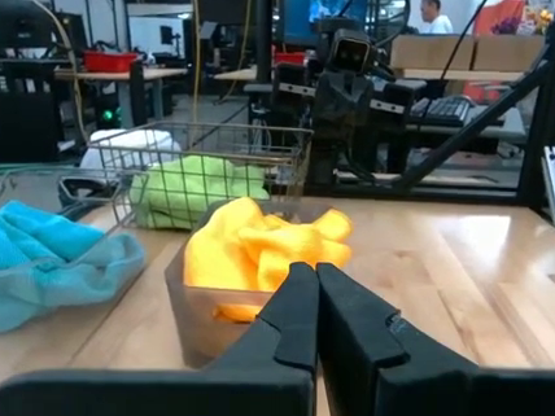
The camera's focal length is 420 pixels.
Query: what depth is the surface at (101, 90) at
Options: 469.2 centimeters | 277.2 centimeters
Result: 469.2 centimeters
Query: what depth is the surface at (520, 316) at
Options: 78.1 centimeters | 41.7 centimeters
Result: 41.7 centimeters
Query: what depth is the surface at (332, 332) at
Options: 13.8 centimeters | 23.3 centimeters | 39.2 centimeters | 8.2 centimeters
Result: 8.2 centimeters
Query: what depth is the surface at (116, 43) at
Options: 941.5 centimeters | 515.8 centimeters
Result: 515.8 centimeters
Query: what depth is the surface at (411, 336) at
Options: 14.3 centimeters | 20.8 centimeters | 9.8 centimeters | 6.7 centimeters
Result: 6.7 centimeters
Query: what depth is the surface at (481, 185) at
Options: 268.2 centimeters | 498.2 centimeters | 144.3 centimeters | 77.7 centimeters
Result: 77.7 centimeters
